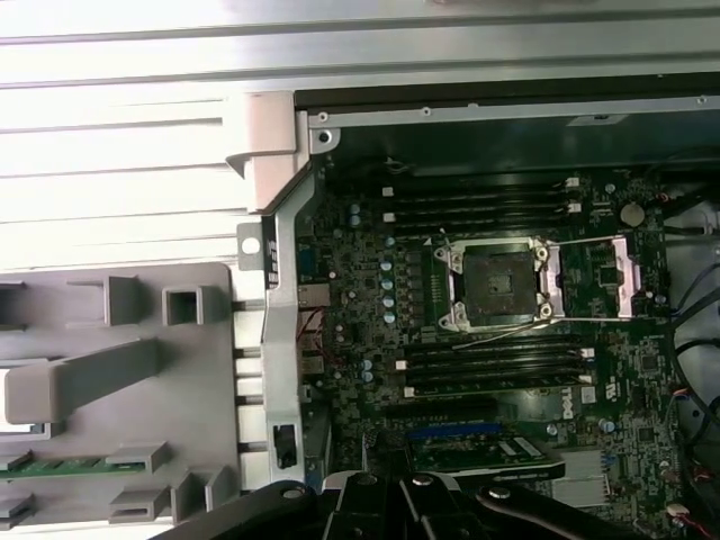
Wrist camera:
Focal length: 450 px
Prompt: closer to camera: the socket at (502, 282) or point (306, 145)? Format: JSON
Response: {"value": "point (306, 145)"}

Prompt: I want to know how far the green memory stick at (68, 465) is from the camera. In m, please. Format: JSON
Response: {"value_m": 0.351}

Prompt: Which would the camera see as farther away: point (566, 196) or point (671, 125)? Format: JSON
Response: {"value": "point (566, 196)"}

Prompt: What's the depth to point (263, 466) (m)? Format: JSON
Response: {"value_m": 0.374}

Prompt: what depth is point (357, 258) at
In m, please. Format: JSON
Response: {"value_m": 0.360}

